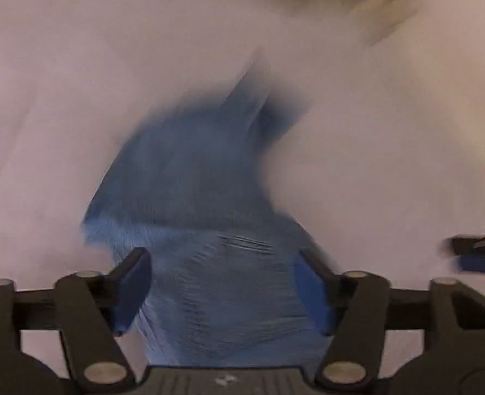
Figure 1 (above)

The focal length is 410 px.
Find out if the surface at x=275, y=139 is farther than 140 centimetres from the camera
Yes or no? no
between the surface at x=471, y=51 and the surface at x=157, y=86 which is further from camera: surface at x=471, y=51
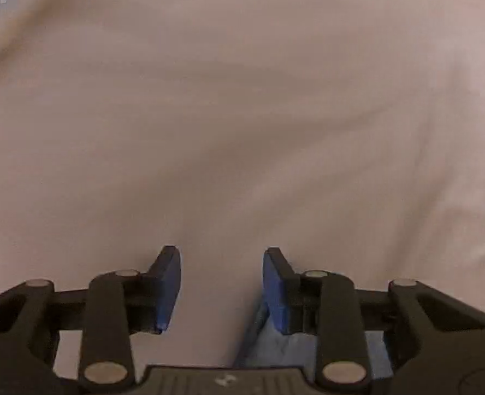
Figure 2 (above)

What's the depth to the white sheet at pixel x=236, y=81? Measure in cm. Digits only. 21.8
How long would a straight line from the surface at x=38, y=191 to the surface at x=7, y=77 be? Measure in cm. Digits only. 4.8
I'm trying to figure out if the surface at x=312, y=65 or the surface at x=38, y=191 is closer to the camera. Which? surface at x=38, y=191
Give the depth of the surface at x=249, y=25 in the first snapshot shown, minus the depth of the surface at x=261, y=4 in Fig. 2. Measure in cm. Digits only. 100.6
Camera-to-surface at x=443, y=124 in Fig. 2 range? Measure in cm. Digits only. 38.5
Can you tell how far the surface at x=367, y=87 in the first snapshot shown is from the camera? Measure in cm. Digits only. 127.6
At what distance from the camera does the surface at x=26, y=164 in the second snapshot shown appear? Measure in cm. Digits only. 13.2
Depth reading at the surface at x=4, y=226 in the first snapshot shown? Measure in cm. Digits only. 56.0
